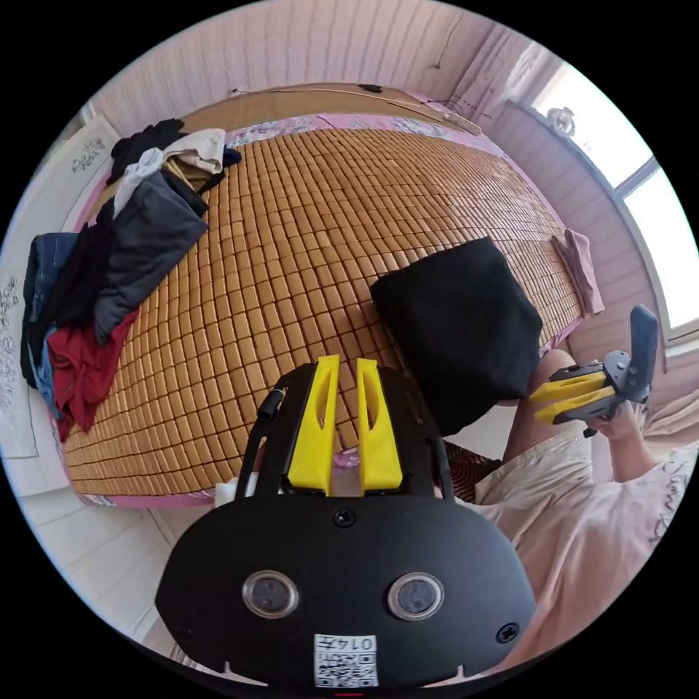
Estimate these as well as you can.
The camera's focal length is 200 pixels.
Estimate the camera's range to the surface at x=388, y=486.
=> 6.0 centimetres
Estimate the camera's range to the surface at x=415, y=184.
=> 43.4 centimetres
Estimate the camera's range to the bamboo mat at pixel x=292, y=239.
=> 35.5 centimetres
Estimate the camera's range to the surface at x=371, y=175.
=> 41.8 centimetres
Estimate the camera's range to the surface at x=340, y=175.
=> 40.2 centimetres
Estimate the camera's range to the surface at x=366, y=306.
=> 34.9 centimetres
